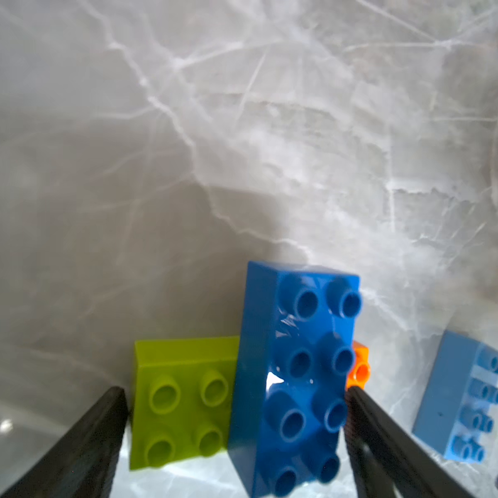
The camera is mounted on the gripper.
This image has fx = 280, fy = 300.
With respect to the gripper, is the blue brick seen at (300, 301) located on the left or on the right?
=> Right!
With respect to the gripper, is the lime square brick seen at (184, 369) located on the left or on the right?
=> Left!
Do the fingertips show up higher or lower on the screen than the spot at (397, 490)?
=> Higher
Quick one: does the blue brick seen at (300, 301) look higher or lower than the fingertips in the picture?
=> Higher
